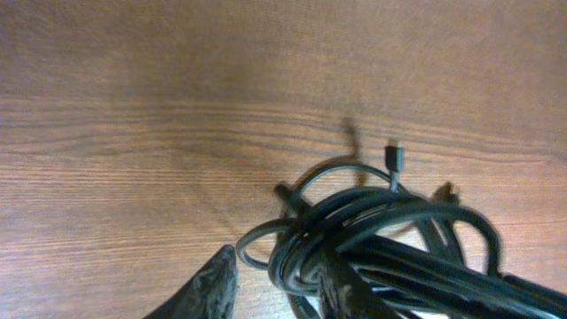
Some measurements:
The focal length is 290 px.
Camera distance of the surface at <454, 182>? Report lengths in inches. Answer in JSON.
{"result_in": 11.8}
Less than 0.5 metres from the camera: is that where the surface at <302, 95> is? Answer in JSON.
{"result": true}
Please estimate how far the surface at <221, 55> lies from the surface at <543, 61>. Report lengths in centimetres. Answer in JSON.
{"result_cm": 38.6}
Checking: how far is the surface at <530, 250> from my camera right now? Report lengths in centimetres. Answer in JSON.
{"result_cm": 34.5}
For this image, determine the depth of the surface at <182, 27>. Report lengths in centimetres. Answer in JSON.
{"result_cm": 20.5}
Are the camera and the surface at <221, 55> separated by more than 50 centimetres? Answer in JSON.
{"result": false}
